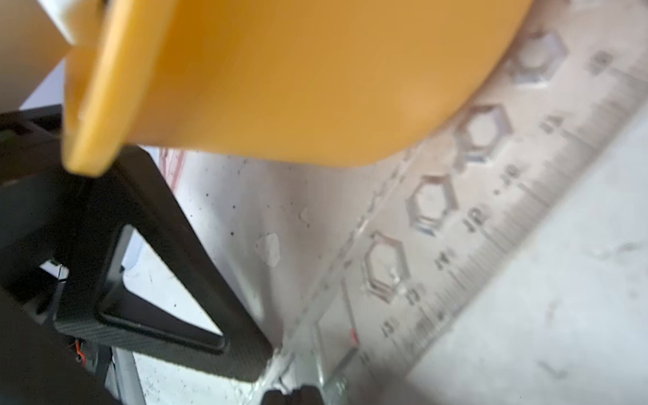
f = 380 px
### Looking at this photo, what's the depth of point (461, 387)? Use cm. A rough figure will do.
8

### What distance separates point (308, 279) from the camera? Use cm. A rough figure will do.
12

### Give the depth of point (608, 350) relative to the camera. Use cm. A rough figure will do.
6

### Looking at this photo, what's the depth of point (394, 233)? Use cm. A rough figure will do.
9

